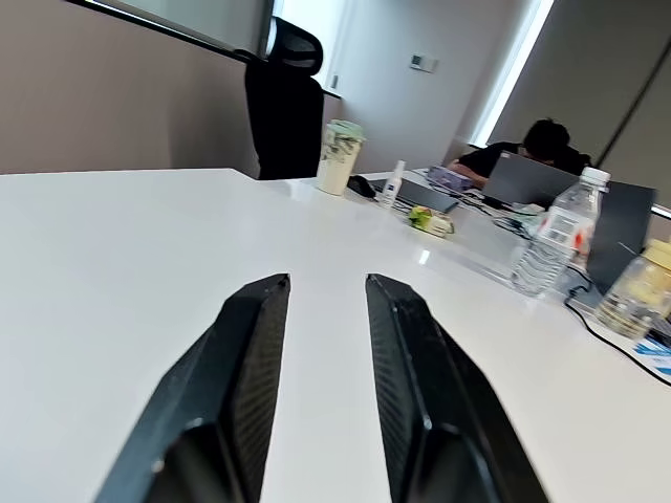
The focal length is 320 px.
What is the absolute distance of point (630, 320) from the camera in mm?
596

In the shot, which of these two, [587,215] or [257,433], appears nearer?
[257,433]

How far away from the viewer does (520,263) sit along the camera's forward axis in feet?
2.02

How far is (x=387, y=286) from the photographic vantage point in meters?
0.08

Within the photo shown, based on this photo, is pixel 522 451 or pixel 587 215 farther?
pixel 587 215

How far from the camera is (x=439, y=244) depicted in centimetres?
72.8

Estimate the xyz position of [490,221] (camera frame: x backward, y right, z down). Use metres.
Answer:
(-1.191, 0.569, -0.182)

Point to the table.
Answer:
[105, 230]

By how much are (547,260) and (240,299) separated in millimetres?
656

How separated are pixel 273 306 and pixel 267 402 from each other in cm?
2.2

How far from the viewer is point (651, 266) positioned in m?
0.56

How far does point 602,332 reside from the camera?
1.920 ft

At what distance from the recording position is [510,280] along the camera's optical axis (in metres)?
0.63

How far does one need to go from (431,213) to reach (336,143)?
0.951ft

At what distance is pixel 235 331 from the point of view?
66mm

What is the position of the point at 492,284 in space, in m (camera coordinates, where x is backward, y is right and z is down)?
(-0.613, 0.297, 0.028)

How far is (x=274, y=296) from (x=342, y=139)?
74.7cm
